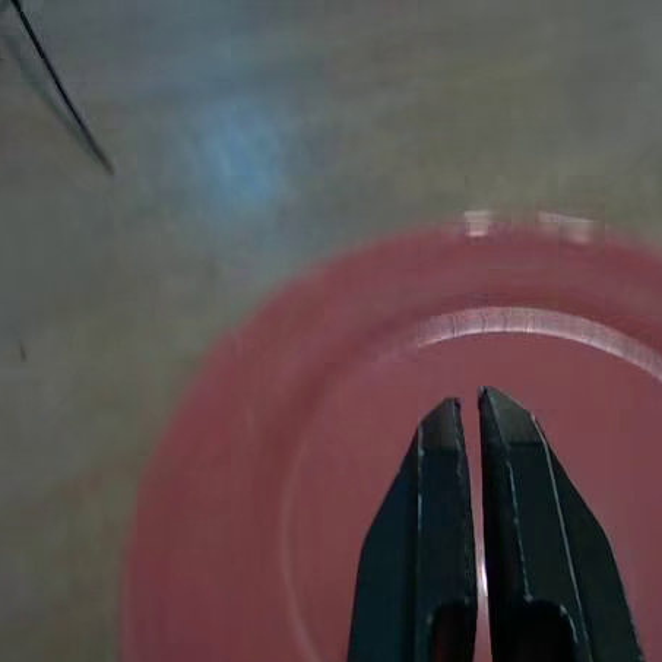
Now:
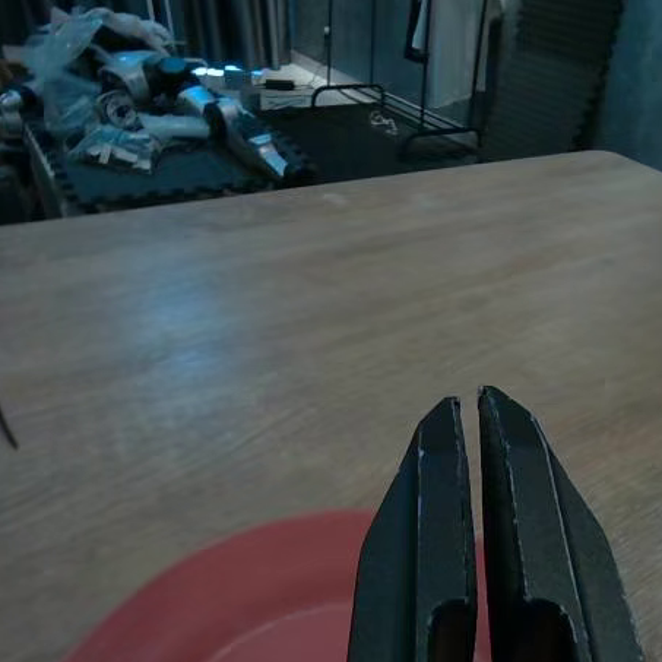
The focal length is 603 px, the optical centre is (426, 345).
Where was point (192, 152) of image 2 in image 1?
out of view
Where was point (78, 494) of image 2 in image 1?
[188, 215]
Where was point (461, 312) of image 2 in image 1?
[609, 18]
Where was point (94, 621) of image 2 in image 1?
[231, 336]
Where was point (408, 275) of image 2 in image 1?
out of view
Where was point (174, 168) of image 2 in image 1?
out of view
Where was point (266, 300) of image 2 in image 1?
[365, 14]
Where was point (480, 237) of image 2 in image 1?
out of view
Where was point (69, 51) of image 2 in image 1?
out of view
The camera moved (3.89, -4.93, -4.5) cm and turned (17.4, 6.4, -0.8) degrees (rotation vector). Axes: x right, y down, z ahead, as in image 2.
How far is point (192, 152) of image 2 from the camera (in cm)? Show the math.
Same point in image 1: out of view, so can't triangulate
Estimated depth ≈ 138.5 cm
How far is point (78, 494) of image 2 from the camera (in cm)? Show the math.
Same point in image 1: (188, 215)
Lens distortion: small
With the camera's turn undone = (188, 215) rotated by (-17.4, -6.4, 0.8) degrees = (112, 395)
Disparity in y = 395 - 494 = -99 px
Pixels from centre = 395 - 345 = 50 px
Depth = (focal length × move down - pixels from centre × move ahead) / disparity = (603 × (-4.93) - 50 × (-4.5)) / (-99) = (-2972.79 - (-225)) / (-99) = -2747.79 / (-99) = 27.8 cm
